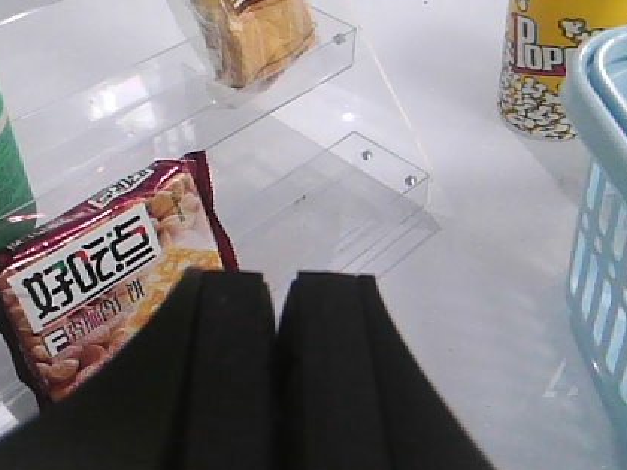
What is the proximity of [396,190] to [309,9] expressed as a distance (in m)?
0.160

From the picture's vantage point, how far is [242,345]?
0.311 ft

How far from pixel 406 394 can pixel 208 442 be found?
0.024 m

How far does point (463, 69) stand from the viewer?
71.0 cm

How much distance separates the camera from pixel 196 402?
8.4cm

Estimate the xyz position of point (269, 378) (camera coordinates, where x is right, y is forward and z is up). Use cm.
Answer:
(-0.5, 8.9, -1.7)

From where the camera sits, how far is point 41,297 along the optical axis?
0.367 m

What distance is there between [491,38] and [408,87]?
129mm

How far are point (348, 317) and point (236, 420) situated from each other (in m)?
0.026

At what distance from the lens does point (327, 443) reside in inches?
3.07

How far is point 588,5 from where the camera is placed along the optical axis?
528 mm

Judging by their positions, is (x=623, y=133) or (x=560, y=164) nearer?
(x=623, y=133)

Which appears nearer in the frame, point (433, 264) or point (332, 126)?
point (433, 264)

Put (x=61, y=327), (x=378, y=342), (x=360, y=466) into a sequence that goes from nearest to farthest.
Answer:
(x=360, y=466) < (x=378, y=342) < (x=61, y=327)

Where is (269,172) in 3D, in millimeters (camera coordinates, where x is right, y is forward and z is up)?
(-36, 602, 52)

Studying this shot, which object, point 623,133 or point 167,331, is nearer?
point 167,331

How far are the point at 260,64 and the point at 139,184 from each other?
13.2 cm

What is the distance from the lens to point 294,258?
0.535 meters

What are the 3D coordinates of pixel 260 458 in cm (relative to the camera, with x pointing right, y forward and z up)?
(-0.5, 7.7, -2.2)

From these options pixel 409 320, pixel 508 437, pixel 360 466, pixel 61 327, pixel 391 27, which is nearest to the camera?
pixel 360 466

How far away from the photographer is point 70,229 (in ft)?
1.238

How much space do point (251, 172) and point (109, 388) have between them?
0.526m

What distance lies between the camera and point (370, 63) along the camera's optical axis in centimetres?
71.7
